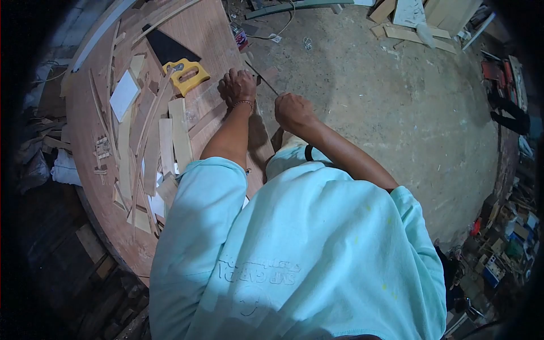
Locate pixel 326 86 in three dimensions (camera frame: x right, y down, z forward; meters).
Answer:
(0.317, -0.629, 1.078)

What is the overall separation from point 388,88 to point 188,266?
1.524 m

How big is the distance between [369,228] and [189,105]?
51.9cm

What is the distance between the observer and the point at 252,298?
4.63 inches

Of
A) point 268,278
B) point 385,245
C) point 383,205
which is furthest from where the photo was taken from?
point 383,205

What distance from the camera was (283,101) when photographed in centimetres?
30.2

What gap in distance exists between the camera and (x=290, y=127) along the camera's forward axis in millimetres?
287

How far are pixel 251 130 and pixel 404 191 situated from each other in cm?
38.8

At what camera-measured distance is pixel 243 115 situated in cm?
33.9

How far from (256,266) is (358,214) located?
0.136m

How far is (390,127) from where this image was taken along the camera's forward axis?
1.159 meters

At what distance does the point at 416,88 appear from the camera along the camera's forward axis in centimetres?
102.5

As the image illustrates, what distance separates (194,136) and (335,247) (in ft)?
1.545

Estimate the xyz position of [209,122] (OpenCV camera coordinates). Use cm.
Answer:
(-20.6, -15.2, 44.9)

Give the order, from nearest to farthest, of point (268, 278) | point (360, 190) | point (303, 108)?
point (268, 278) < point (360, 190) < point (303, 108)

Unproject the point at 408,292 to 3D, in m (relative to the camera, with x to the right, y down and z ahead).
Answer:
(0.140, 0.129, 0.119)

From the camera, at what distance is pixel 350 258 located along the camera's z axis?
164mm

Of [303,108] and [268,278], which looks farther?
[303,108]

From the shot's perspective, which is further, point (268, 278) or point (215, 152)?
point (215, 152)

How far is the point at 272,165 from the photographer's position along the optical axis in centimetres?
44.3

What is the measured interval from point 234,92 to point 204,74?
121mm

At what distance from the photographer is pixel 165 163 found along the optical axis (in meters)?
0.465

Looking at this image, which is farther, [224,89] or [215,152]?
[224,89]
